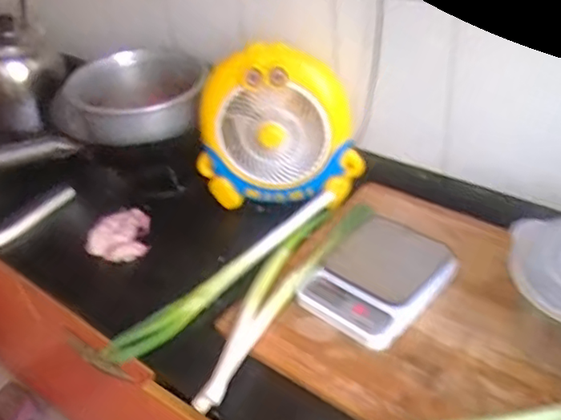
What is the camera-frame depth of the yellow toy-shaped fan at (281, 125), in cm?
96.3
